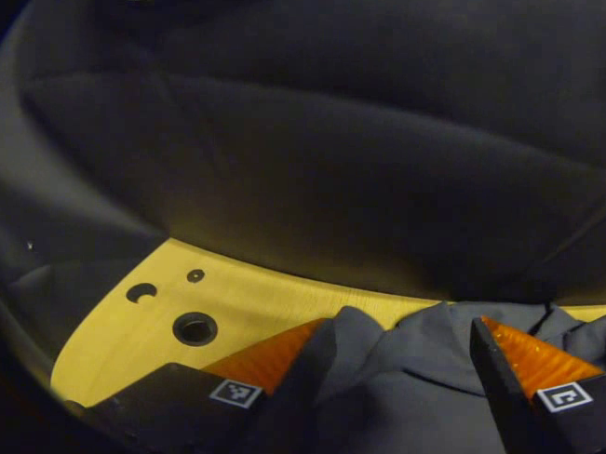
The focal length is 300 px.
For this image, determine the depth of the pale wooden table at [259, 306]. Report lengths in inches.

13.3

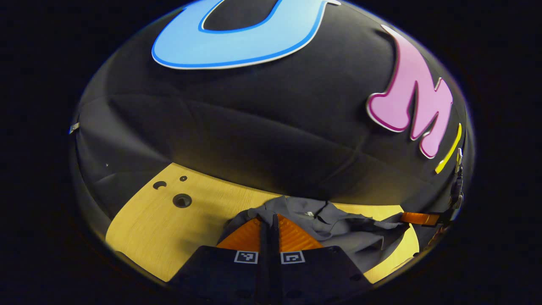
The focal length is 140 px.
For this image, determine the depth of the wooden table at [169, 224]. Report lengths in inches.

7.9

